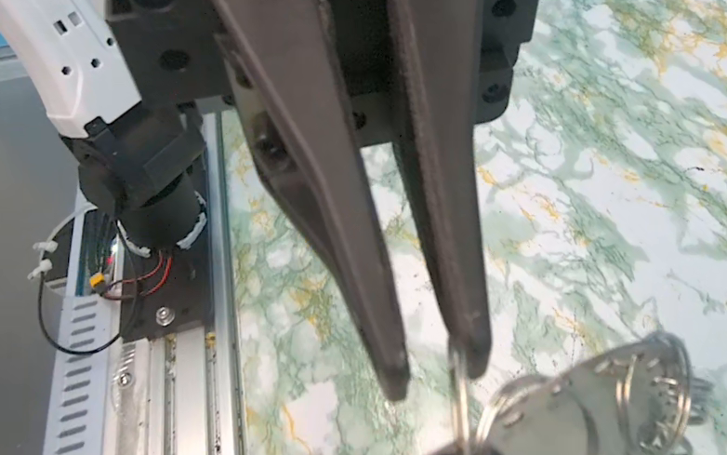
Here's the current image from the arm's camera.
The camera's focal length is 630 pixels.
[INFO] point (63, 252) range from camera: 60 cm.
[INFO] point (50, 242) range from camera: 61 cm.
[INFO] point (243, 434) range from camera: 49 cm.
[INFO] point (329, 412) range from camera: 49 cm.
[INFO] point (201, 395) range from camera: 51 cm.
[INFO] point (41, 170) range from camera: 66 cm.
